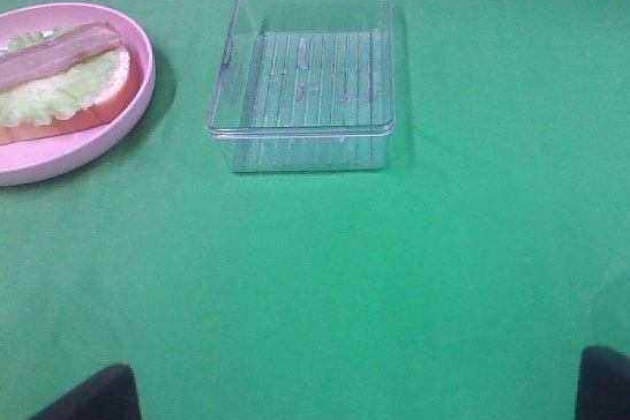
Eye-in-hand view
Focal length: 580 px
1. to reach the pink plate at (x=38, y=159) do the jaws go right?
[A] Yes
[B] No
B
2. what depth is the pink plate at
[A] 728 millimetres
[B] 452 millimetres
B
